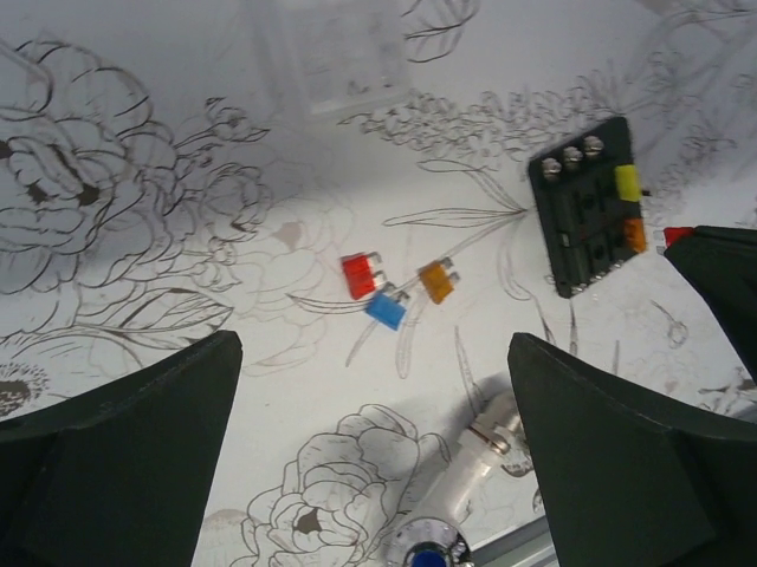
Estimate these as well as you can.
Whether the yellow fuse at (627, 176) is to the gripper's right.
yep
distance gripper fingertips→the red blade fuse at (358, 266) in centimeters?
around 7.3 cm
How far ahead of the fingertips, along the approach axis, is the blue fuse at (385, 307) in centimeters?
around 5.6 cm
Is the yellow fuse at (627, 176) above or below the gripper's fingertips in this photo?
above
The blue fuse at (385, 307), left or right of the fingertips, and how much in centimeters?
0.9 cm right
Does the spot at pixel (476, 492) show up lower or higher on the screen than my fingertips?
lower
